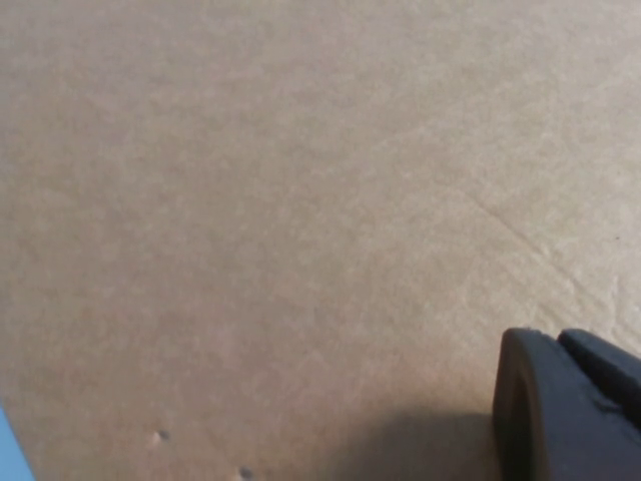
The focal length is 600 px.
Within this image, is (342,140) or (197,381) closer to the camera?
(197,381)

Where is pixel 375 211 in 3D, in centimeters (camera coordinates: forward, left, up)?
(14.4, -1.5, 0.9)

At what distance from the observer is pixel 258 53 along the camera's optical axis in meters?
0.178

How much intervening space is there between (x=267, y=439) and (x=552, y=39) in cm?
15.8

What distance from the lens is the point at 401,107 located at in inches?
6.65

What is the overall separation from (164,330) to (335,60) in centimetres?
9.9

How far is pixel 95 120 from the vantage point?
155 millimetres

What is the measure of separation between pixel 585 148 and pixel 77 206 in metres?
0.131

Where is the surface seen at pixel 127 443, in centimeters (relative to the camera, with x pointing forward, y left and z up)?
(10.8, 3.3, -3.4)

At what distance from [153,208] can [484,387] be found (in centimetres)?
8.1

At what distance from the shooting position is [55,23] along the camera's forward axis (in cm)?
17.9

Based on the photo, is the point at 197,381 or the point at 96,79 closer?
the point at 197,381

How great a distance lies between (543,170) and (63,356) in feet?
0.400

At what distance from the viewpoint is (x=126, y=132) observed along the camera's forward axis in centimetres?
15.3

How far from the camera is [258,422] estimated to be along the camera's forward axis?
0.112 m

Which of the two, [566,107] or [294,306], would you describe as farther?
[566,107]

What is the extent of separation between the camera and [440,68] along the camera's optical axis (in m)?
0.181

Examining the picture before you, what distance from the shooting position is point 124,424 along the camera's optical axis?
0.110m

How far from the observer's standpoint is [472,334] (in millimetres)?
127

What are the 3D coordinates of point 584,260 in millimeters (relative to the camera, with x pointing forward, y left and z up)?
(141, -62, -3)
